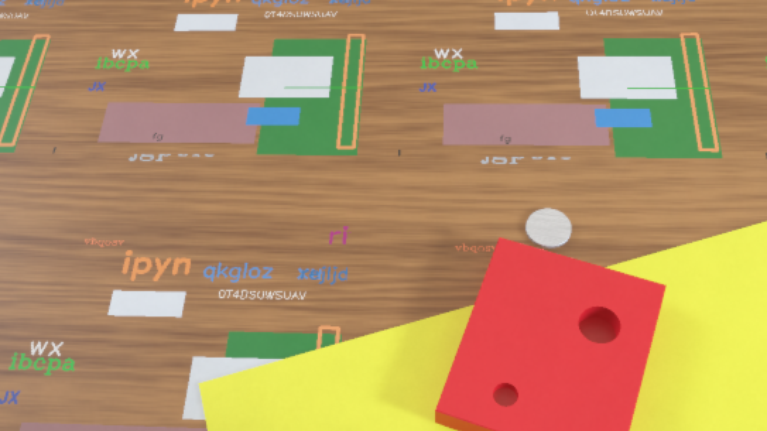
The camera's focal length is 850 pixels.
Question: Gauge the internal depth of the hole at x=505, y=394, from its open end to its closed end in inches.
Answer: 0.2 inches

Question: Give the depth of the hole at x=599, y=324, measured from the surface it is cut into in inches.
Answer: 0.4 inches

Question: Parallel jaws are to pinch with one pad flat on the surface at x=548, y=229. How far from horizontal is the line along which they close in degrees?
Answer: 90 degrees

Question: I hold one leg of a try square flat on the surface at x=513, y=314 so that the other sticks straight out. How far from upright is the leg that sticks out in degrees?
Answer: 0 degrees

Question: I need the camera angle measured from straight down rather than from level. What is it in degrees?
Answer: 34 degrees

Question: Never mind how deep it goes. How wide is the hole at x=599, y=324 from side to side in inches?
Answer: 0.7 inches

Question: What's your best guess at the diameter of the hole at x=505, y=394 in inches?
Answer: 0.4 inches

